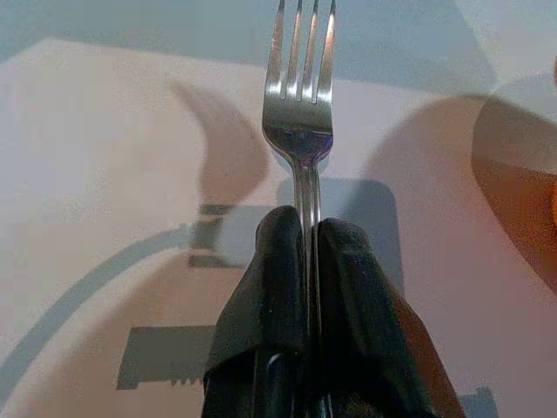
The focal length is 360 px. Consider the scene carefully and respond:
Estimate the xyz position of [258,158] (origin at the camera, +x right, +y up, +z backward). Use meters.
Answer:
(-0.010, 0.020, -0.142)

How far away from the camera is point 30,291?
10.1 cm

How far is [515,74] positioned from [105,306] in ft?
0.83

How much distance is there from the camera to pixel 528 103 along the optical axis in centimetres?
20.4

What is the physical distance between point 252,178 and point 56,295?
7.4 cm

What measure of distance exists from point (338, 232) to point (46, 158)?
107 millimetres

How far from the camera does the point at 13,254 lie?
106mm

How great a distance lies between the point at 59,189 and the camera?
120mm

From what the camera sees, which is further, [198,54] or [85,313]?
[198,54]

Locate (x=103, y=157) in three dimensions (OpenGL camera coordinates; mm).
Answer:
(-66, 19, -129)

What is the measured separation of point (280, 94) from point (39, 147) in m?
0.09

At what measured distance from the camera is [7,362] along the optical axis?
9.3 cm

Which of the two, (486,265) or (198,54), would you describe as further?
(198,54)

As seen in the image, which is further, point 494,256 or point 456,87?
point 456,87

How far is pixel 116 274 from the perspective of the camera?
0.11 metres

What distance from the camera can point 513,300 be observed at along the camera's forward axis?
0.13m

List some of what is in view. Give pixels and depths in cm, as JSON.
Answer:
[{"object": "silver fork", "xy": [300, 113], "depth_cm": 12.9}]

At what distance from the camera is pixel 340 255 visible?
0.251 feet
